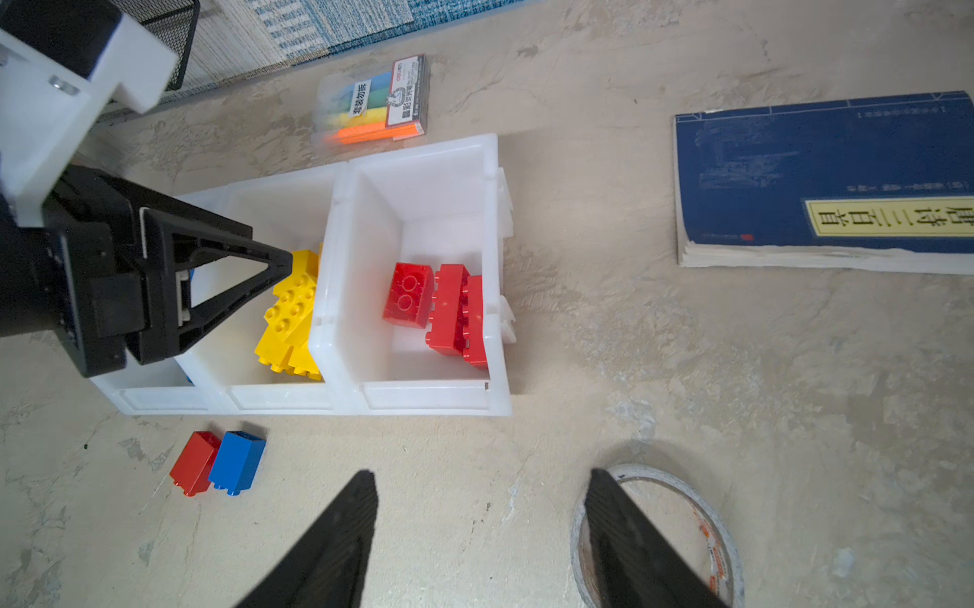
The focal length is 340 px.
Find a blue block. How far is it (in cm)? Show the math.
Location: (241, 448)
Edges: (217, 456), (256, 470)
Span in the image = √((256 - 217)² + (470 - 456)²) = 41 px
Physical span ≈ 3.6 cm
Distance from the camera = focal length · physical span / span in the image = 340 · 3.6 / 41 = 29.9 cm
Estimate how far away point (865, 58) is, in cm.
27.6
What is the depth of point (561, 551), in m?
0.23
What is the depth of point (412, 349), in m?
0.29
